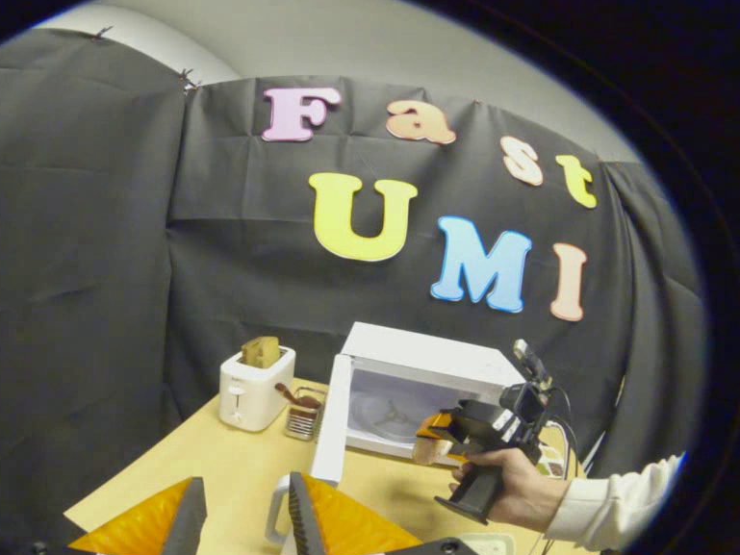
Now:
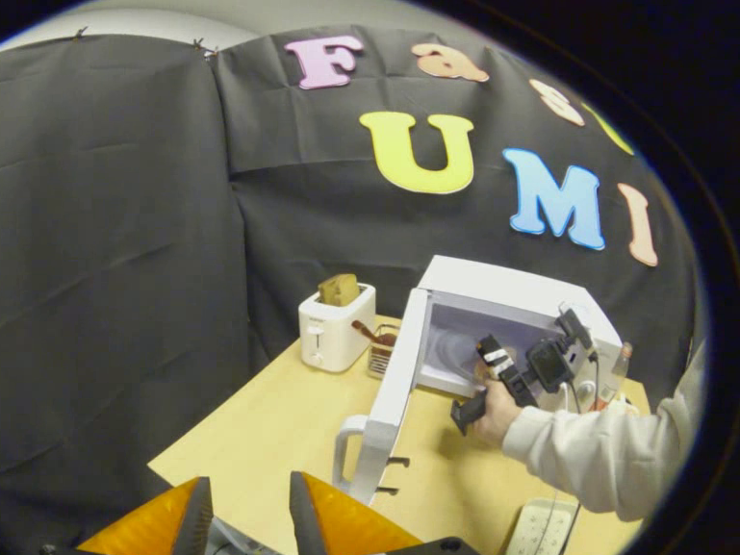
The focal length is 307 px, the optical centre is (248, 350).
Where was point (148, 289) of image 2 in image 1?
[68, 328]
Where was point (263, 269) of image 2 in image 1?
[182, 322]
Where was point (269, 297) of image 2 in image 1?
[186, 354]
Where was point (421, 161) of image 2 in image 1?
[357, 227]
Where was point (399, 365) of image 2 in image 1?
[332, 423]
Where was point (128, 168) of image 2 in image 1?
[77, 197]
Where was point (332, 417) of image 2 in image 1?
[251, 474]
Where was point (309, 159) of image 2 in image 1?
[248, 215]
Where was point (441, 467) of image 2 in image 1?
hidden
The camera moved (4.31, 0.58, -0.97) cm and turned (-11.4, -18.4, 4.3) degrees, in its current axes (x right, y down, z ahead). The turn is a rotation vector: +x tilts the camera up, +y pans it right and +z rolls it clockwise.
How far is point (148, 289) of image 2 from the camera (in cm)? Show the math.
In image 1: (68, 328)
Lens distortion: too large to triangulate
Depth ≈ 83.5 cm
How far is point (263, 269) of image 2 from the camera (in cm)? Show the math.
In image 1: (182, 322)
Lens distortion: too large to triangulate
Depth ≈ 108.2 cm
